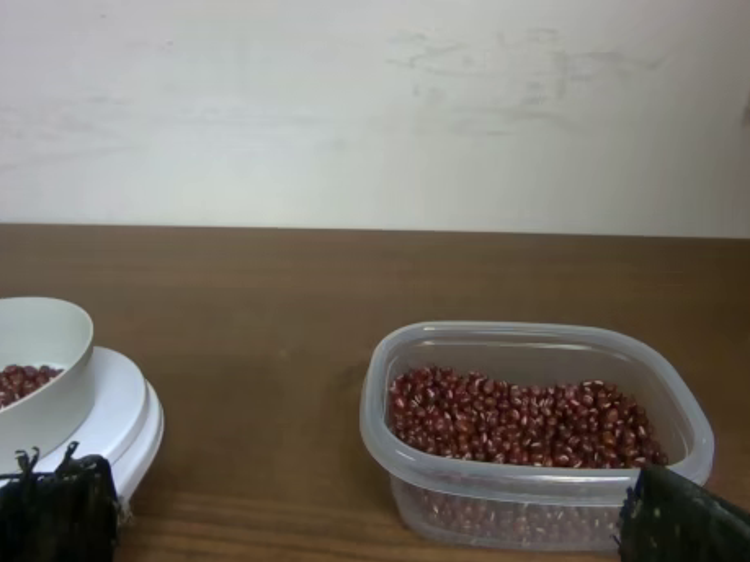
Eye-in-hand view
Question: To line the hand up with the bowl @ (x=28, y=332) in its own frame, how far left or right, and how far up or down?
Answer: left 8.5in, down 3.4in

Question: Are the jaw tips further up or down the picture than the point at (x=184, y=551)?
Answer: up

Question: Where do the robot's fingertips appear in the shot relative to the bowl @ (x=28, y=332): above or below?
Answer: below

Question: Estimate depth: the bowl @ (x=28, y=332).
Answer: around 12.8in

